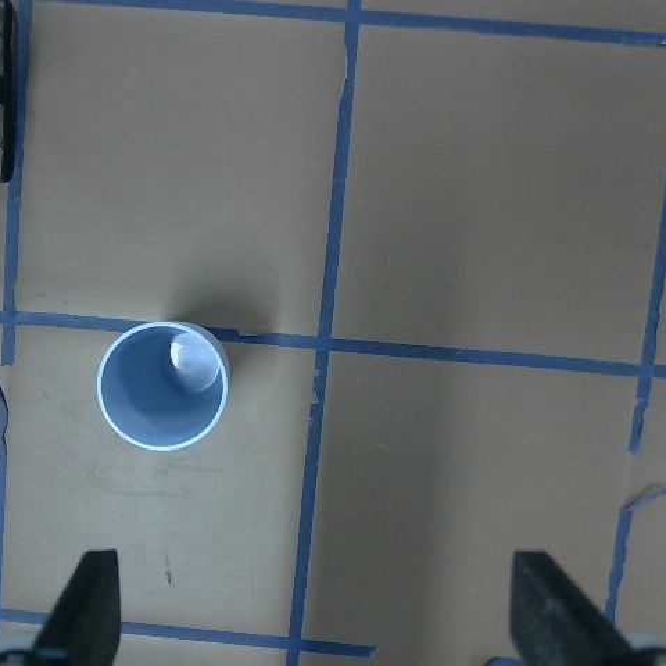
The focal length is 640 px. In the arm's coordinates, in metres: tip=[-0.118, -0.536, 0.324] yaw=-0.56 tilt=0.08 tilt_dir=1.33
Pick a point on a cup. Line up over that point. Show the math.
Cup: at (163, 380)
Going straight down, the gripper lands at: (291, 395)
Error right in the image ≈ -0.096 m
Error up in the image ≈ 0.014 m
Image right, in the arm's axes = (cos(yaw), sin(yaw)) = (cos(-0.56), sin(-0.56)) = (0.847, -0.531)
Image up, in the arm's axes = (-sin(yaw), cos(yaw)) = (0.531, 0.847)
Move = error right · image right + error up · image up = -0.096 · (0.847, -0.531) + 0.014 · (0.531, 0.847) = (-0.074, 0.063) m
New position = tip + move = (-0.118, -0.536) + (-0.074, 0.063) = (-0.192, -0.473) m
Length of the move = √((-0.074)² + 0.063²) = 0.097 m
Already lined up (within 0.02 m)? 0.097 ≥ 0.02, so no
